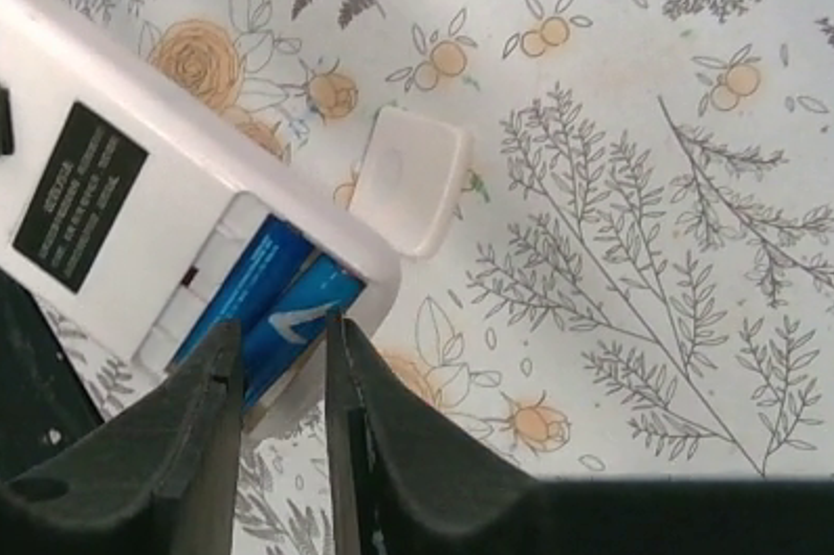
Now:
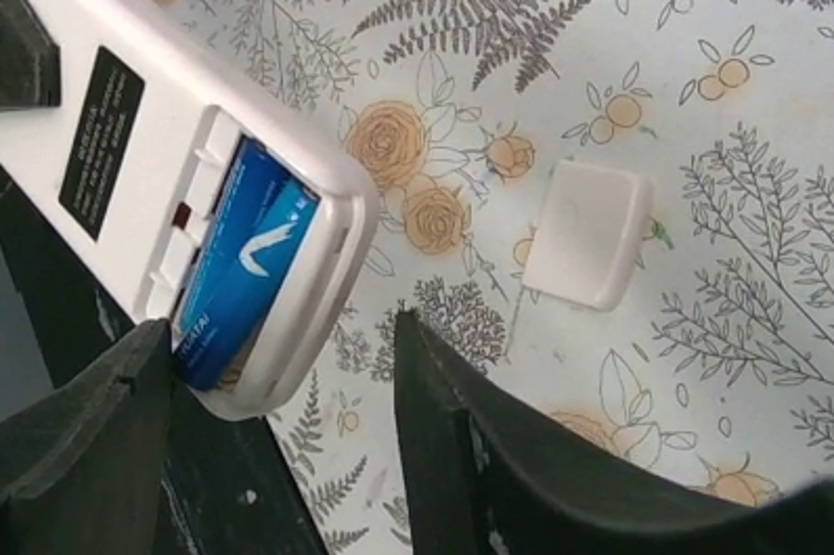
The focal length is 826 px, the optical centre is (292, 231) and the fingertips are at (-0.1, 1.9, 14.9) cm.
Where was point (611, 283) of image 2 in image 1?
[432, 236]
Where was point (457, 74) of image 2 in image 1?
out of view
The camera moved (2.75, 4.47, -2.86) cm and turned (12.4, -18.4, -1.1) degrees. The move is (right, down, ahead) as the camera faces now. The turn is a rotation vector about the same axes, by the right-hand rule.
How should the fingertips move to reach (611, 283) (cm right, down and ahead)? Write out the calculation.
Match in image 1: (432, 236)
Lens distortion: small
With the camera's turn undone = (432, 236) rotated by (-12.4, 18.4, 1.1) degrees = (739, 437)
Disparity in y = 437 - 283 = 154 px
Pixels from centre = 437 - 231 = 206 px
Depth = (focal length · move down - pixels from centre · move ahead) / disparity = (826 · 4.47 - 206 · (-2.86)) / 154 = (3692.22 - (-589.16)) / 154 = 4281.38 / 154 = 27.8 cm
Right of the camera = (x - centre x) · depth / focal length = (611 - 292) · 27.8 / 826 = 10.7 cm
Down from the camera = (y - centre y) · depth / focal length = (283 - 231) · 27.8 / 826 = 1.8 cm
Offset = (right, down, depth) - fingertips = (10.7, 1.8, 27.8) - (-0.1, 1.9, 14.9) = (10.8, -0.1, 12.9) cm
Between the fingers? no
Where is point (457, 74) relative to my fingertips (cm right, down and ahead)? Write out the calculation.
Match in image 1: out of view, so can't triangulate
Depth ≈ 33.4 cm
Right of the camera = (x - centre x) · depth / focal length = (457 - 292) · 33.4 / 826 = 6.7 cm
Down from the camera = (y - centre y) · depth / focal length = (74 - 231) · 33.4 / 826 = -6.3 cm
Offset = (right, down, depth) - fingertips = (6.7, -6.3, 33.4) - (-0.1, 1.9, 14.9) = (6.8, -8.2, 18.5) cm
Between the fingers? no
